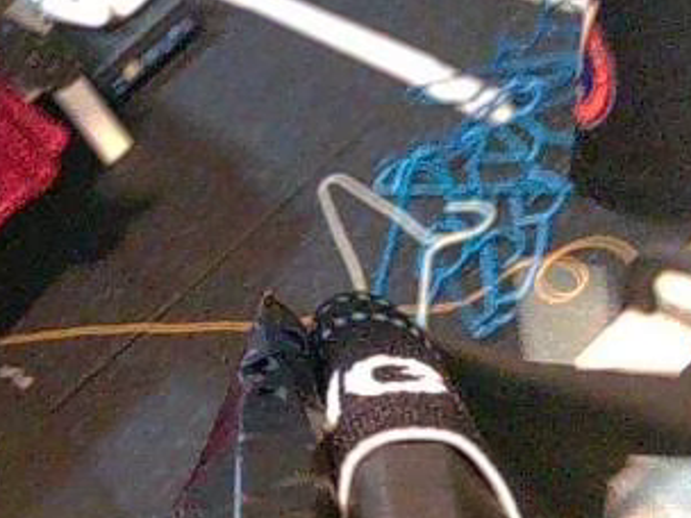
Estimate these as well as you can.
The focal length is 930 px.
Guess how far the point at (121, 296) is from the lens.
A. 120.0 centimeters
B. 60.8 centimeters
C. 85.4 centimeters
A
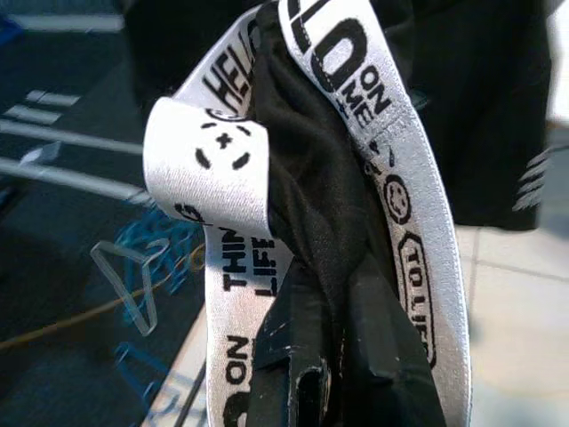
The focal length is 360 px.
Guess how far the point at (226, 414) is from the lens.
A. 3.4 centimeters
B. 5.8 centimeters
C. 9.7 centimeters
C
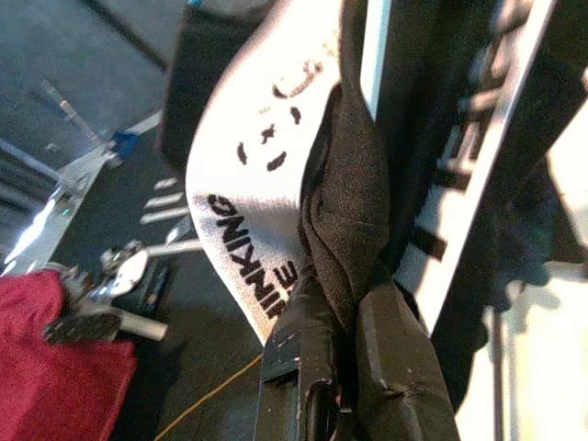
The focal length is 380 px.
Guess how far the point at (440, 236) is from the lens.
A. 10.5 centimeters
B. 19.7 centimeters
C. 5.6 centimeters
A
